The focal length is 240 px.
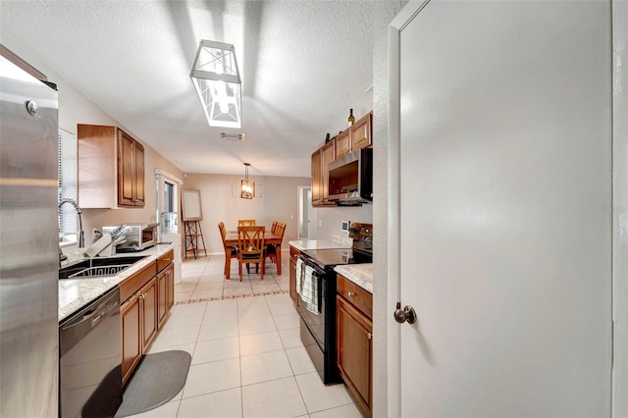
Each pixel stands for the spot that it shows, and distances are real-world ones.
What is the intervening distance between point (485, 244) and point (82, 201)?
2922 mm

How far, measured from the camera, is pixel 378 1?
113cm

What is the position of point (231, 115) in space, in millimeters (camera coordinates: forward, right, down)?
(2203, -757, -856)

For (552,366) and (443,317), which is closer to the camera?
(552,366)

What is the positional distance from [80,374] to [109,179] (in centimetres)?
167

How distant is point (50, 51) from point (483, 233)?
2716 millimetres

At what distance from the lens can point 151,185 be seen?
412 centimetres

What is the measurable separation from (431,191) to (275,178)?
674cm

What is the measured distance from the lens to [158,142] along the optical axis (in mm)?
3828

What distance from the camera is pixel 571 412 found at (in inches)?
18.8

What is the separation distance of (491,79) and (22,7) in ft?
7.39

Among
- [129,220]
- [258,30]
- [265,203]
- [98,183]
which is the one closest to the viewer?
[258,30]

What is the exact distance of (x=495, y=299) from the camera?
617mm

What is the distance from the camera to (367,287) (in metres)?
1.32

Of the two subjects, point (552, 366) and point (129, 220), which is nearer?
point (552, 366)

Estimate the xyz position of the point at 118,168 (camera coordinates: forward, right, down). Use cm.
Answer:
(223, -181, -38)

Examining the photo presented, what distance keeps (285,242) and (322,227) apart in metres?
3.83

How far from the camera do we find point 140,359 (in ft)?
6.57

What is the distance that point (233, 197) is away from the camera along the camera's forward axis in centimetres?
695

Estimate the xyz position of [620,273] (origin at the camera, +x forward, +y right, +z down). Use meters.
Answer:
(0.41, 0.53, 0.11)

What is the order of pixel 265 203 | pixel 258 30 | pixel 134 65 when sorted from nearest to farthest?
pixel 258 30 < pixel 134 65 < pixel 265 203

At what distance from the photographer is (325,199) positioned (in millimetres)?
2688

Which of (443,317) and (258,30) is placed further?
(258,30)
